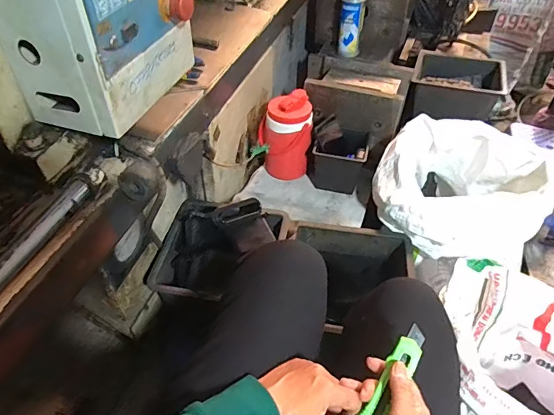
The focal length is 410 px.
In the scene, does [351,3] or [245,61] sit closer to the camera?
[245,61]

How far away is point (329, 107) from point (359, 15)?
12.02 inches

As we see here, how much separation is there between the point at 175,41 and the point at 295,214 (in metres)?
0.542

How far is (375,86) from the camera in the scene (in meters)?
1.128

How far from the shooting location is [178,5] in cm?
55.3

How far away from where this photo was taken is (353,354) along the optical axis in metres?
0.584

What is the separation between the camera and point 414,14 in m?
1.504

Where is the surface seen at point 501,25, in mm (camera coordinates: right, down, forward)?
(892, -728, 1715)

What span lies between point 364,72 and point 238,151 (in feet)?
1.422

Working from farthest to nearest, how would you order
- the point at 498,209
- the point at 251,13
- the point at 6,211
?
the point at 251,13, the point at 498,209, the point at 6,211

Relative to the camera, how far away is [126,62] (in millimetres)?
513

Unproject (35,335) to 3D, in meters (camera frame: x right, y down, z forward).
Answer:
(-0.307, 0.163, 0.505)

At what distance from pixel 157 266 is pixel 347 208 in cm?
49.3

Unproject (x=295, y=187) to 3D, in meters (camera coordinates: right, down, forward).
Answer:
(0.048, -0.053, 1.108)

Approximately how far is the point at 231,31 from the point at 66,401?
2.954ft

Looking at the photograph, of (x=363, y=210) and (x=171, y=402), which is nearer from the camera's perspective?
(x=171, y=402)

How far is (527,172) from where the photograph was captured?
953mm

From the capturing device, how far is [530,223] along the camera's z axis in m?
0.930

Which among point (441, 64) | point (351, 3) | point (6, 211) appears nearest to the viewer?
point (6, 211)

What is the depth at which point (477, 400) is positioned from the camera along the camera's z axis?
0.690 metres

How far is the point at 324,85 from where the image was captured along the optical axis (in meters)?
1.060

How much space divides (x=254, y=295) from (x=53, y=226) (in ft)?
0.912

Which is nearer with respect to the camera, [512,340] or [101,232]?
[101,232]
